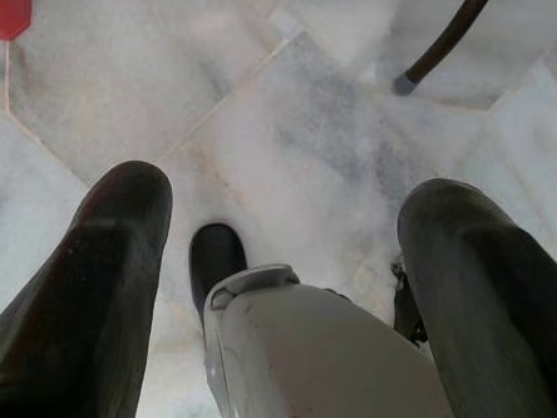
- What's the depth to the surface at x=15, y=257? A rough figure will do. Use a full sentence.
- The camera sees the surface at x=15, y=257 at a depth of 60 cm.
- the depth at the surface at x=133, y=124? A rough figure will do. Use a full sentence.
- In camera coordinates, the surface at x=133, y=124 has a depth of 62 cm.
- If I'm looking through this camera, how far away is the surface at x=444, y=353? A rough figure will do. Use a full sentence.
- The distance between the camera and the surface at x=444, y=353 comes out to 9 cm.
